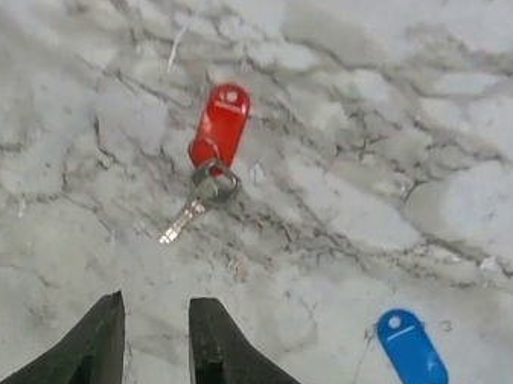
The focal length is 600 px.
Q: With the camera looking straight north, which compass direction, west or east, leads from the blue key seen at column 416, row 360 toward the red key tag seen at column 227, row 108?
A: west
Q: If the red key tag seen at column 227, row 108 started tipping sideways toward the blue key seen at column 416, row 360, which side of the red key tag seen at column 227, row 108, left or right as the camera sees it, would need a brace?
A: right
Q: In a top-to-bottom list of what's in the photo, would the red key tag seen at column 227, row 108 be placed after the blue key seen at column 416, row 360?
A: no
